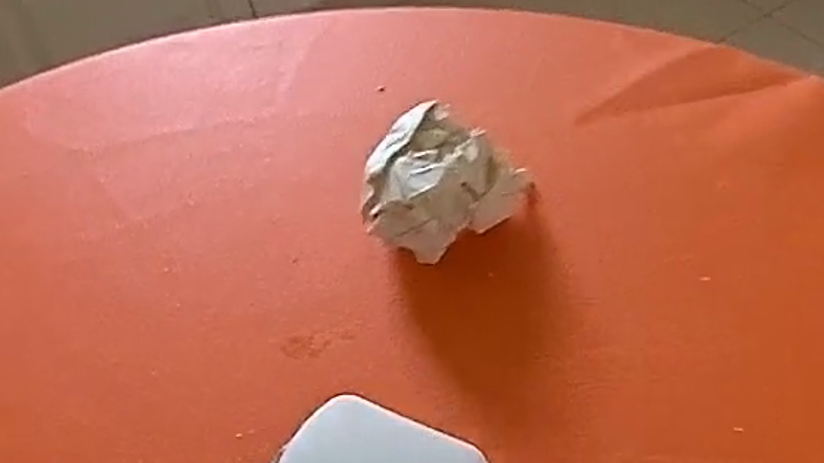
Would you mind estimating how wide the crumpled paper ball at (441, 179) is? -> 3.1 cm
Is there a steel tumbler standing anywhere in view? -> No, there's no steel tumbler.
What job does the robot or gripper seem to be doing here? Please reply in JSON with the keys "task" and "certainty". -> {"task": "possibly approaching or picking up a crumpled piece of paper from an orange surface", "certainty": "low, since a single photo doesn't show the action"}
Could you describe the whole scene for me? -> A crumpled piece of pale paper sits on an orange surface with a curved far edge, casting a shadow toward the camera. A smooth, pale rounded shape pokes in at the bottom of the view, probably part of the gripper. A strip of tiled floor shows beyond the surface.
